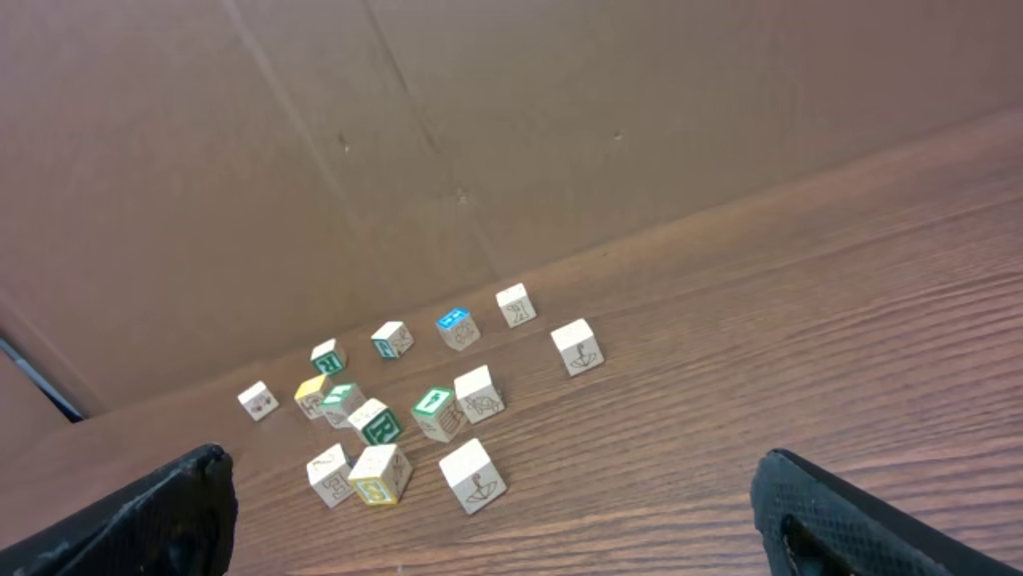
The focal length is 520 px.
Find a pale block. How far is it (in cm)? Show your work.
Pixel: (477, 485)
Edge pixels: (455, 450), (488, 501)
Apparent size = √((488 − 455)² + (501 − 450)²) = 61 px
Physical size ≈ 3.9 cm
Distance from the camera = focal length × physical size ÷ apparent size = 520 × 3.9 ÷ 61 = 33.2 cm
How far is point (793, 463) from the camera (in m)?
0.085
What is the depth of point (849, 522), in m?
0.071
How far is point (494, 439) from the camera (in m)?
0.395
